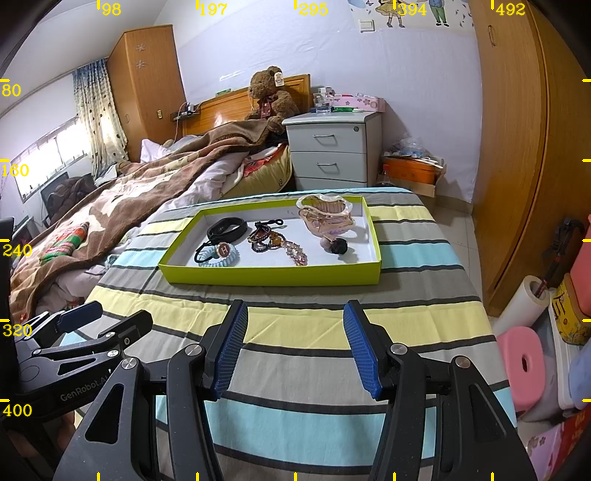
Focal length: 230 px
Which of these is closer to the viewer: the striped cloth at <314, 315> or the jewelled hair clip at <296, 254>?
The striped cloth
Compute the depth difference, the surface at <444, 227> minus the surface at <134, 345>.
Roughly 85.8 centimetres
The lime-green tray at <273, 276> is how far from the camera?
Roughly 24.0 centimetres
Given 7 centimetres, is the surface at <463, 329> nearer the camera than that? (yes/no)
No
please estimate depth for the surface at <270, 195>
Roughly 44.7 centimetres
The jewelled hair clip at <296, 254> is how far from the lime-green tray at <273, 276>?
Roughly 5.9 centimetres
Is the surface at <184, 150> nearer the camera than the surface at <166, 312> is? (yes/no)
No
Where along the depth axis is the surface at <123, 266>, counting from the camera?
Roughly 33.6 centimetres
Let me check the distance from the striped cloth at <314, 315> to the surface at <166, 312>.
Roughly 18.0 centimetres
